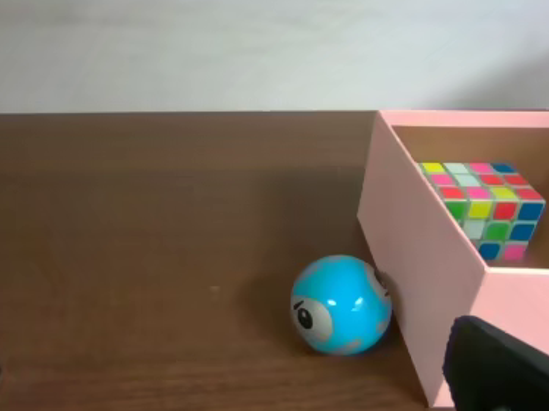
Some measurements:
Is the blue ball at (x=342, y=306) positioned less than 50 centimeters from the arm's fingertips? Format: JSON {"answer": true}
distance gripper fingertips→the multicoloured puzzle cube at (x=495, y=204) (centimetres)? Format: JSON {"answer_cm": 32}
